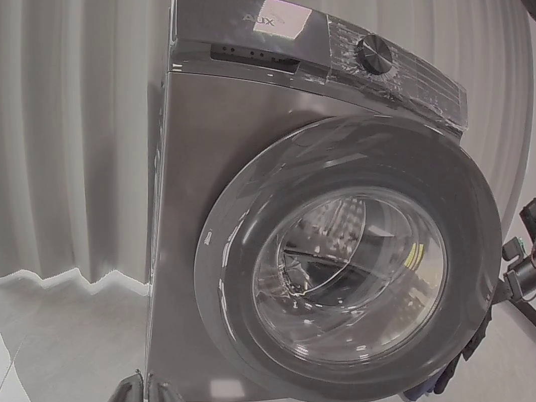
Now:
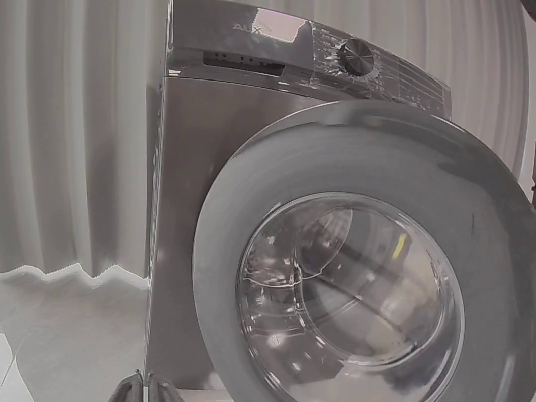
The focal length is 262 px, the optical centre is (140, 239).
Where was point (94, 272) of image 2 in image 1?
[93, 277]
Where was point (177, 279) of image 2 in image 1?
[180, 292]
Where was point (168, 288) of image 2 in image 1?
[170, 293]
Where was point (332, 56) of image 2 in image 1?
[349, 52]
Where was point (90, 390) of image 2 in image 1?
out of view
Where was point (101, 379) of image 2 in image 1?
[100, 390]
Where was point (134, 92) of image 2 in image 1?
[134, 91]
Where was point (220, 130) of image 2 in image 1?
[228, 131]
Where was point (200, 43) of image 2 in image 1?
[208, 35]
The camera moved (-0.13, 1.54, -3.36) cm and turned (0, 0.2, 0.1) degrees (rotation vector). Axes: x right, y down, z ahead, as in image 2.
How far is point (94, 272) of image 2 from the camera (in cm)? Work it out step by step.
Match in image 1: (93, 277)
Lens distortion: small
With the camera's turn undone = (93, 277) rotated by (0, -0.2, -0.1) degrees = (92, 277)
Disparity in y = 277 − 272 = 5 px, too small to triangulate
Depth by eye ≈ 105.9 cm
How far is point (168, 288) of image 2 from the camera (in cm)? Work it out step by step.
Match in image 1: (170, 293)
Lens distortion: small
With the camera's turn undone = (170, 293) rotated by (0, -0.2, -0.1) degrees = (169, 293)
Disparity in y = 293 − 288 = 5 px, too small to triangulate
Depth by eye ≈ 49.1 cm
